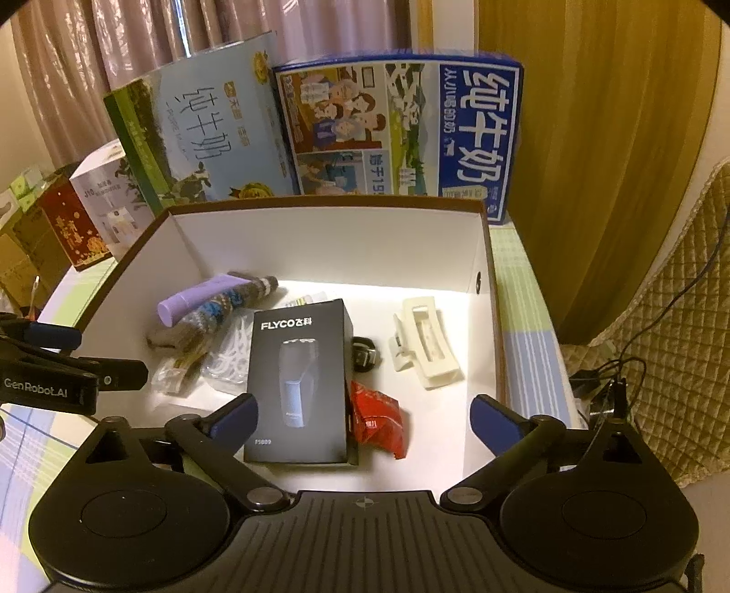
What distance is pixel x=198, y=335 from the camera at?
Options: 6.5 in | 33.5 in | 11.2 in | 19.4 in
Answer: 11.2 in
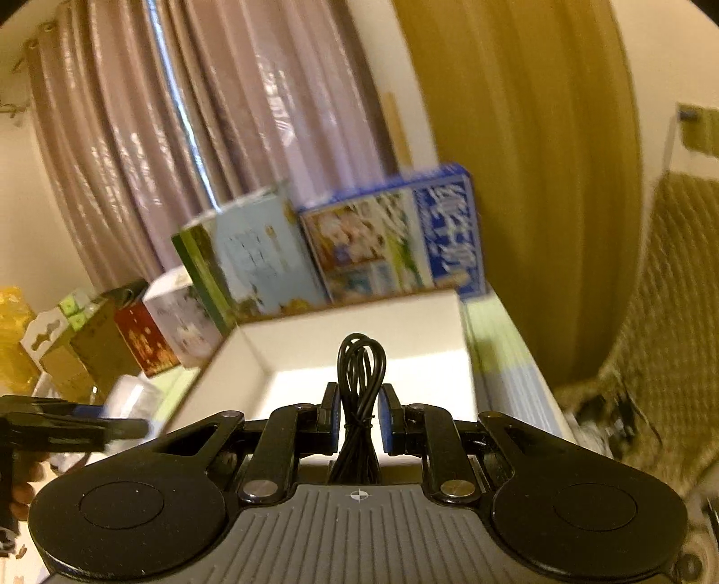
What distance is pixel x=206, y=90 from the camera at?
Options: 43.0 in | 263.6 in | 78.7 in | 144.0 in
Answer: 43.0 in
